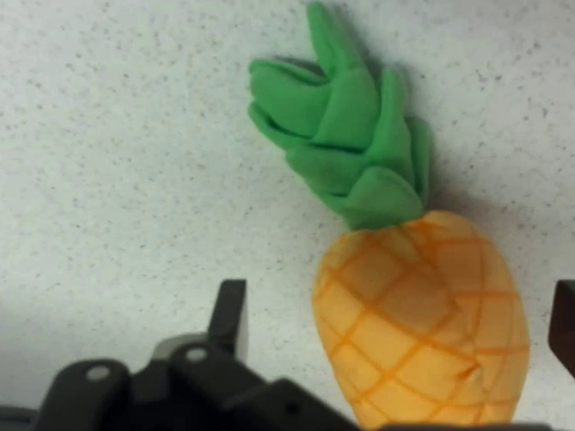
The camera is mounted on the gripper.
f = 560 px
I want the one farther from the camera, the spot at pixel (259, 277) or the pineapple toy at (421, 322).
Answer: The spot at pixel (259, 277).
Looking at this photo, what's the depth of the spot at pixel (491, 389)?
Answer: 18.1 centimetres.
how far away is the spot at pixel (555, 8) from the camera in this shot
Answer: 18.2 centimetres.
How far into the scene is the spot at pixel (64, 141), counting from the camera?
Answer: 25.4 centimetres.
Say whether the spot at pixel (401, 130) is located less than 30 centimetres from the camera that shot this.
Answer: Yes.
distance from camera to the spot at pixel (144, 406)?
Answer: 11.0 centimetres.
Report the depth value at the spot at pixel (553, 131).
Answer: 20.9 centimetres.
